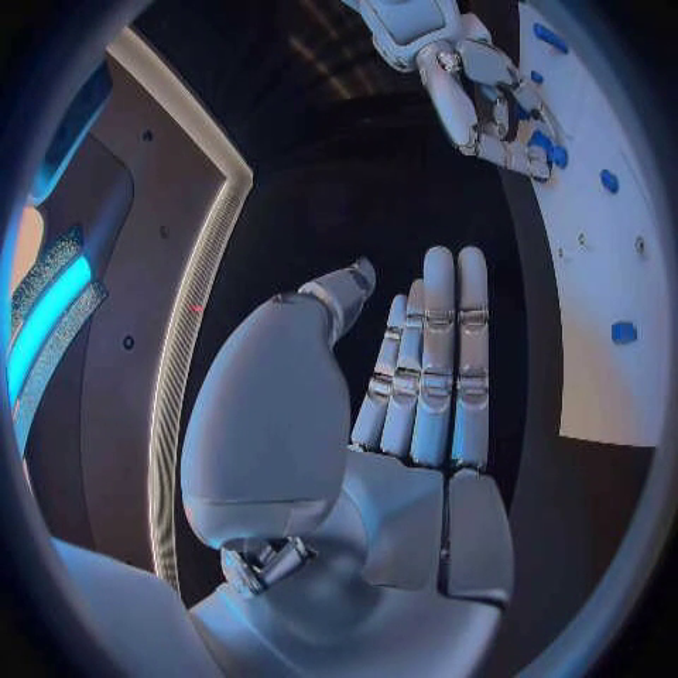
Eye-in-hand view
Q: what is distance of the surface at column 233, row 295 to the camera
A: 111.0 cm
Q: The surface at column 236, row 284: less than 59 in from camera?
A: Yes
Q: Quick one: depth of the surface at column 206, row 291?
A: 121.8 cm
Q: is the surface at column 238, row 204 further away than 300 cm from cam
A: No
